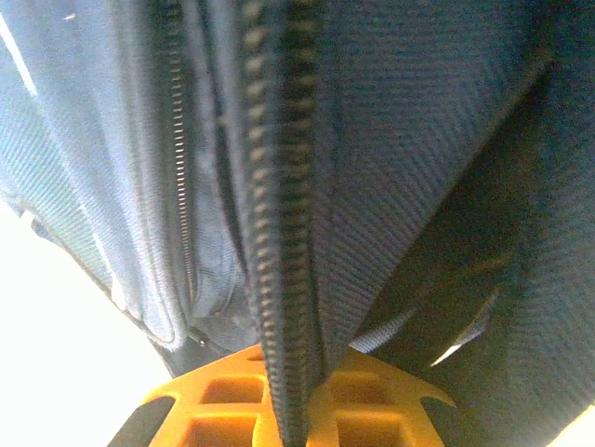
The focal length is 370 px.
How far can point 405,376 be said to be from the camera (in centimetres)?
7.0

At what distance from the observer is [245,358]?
78 mm

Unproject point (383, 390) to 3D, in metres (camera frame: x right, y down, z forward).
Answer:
(0.016, 0.031, 0.067)

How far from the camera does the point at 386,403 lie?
63 mm

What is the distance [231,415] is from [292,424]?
1.1cm

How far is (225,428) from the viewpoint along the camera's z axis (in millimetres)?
60

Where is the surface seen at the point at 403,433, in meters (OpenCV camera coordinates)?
(0.017, 0.033, 0.057)

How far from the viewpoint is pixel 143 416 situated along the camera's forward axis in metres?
0.058

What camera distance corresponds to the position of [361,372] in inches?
2.84

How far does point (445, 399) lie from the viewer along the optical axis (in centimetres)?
6.4

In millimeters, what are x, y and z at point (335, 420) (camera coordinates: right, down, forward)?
(6, 31, 58)

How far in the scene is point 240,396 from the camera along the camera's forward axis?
0.074 metres

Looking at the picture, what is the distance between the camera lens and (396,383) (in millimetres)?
68
